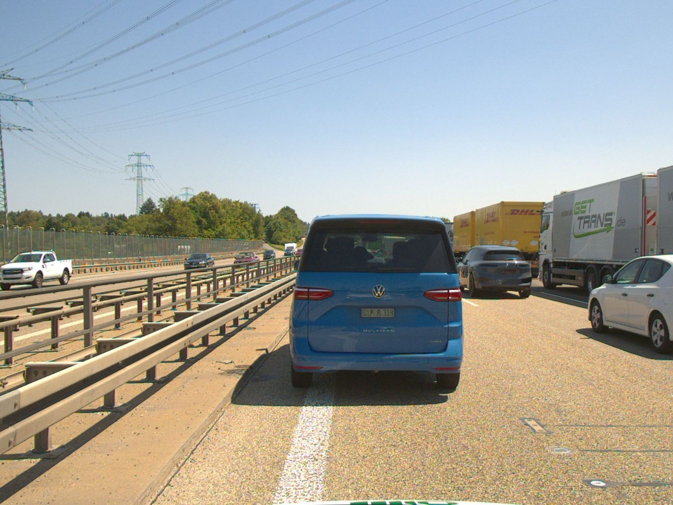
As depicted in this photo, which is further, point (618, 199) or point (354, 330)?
point (618, 199)

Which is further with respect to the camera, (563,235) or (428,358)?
(563,235)

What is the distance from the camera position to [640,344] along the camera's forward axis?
1114cm

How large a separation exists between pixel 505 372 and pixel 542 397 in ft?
4.45

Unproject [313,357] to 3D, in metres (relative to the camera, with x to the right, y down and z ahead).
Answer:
(-0.22, 1.00, 6.83)

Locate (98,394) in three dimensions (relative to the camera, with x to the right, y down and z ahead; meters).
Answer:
(-1.64, 0.94, 4.79)

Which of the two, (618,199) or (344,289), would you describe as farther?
(618,199)

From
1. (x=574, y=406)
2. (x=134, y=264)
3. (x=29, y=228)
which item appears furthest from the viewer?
(x=134, y=264)

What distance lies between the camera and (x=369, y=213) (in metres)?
7.54

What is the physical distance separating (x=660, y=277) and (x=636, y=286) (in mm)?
408

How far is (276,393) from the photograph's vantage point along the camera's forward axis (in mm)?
7160

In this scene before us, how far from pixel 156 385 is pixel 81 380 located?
292cm

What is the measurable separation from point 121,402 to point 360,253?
2.80 m

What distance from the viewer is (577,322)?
1475 cm

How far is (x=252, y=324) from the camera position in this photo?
44.1 ft

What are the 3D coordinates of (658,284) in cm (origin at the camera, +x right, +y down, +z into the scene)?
(512, 48, 1058)

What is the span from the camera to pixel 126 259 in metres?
73.0

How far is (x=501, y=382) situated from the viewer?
26.4ft

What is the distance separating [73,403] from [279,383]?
12.0 ft

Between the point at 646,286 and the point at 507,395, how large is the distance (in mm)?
5099

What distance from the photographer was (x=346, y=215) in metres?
7.32

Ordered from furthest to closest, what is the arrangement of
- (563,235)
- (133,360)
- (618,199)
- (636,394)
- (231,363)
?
(563,235), (618,199), (231,363), (636,394), (133,360)

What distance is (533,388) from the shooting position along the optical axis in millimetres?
7545
